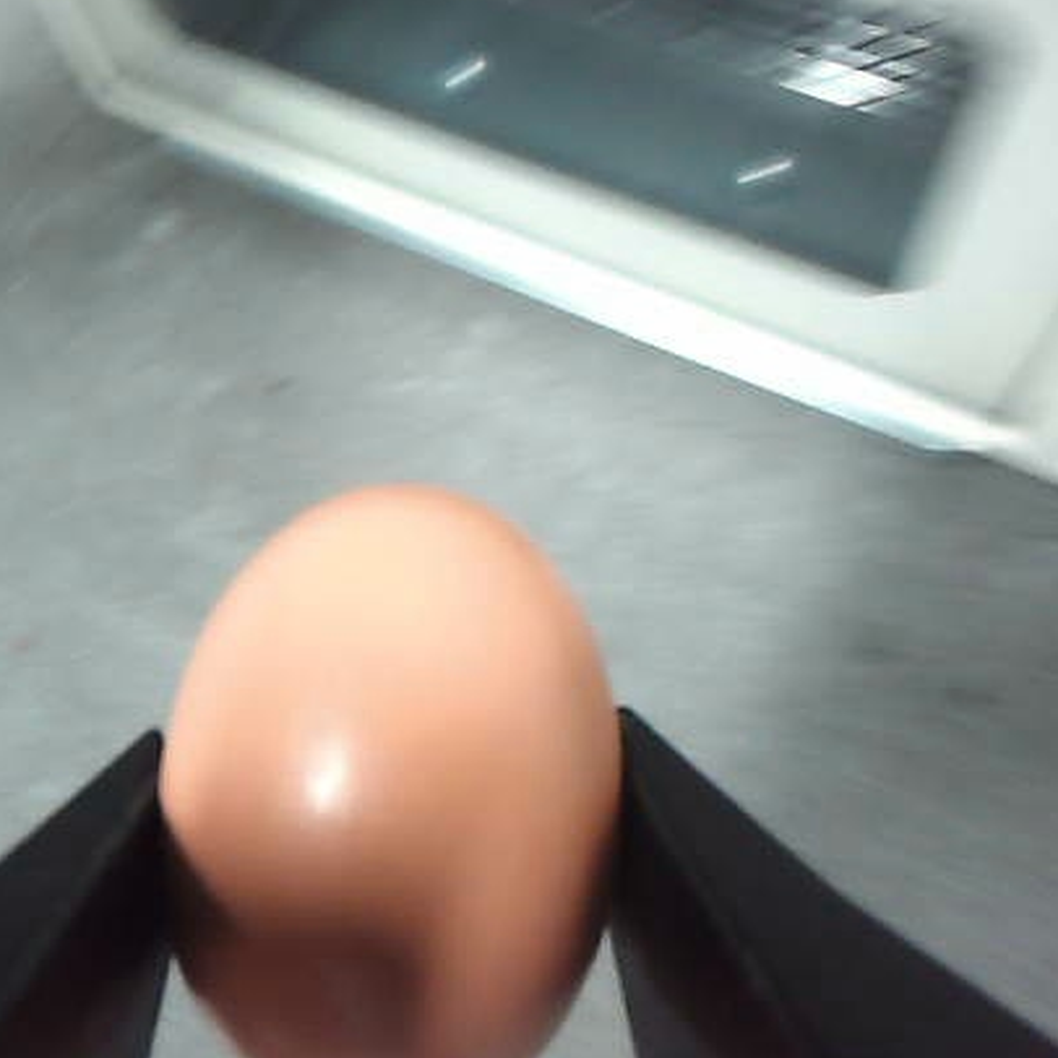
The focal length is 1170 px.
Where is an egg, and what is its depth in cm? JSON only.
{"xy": [394, 751], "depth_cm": 9.3}
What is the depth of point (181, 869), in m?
0.099
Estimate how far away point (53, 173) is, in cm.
43.3
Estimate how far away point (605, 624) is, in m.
0.328
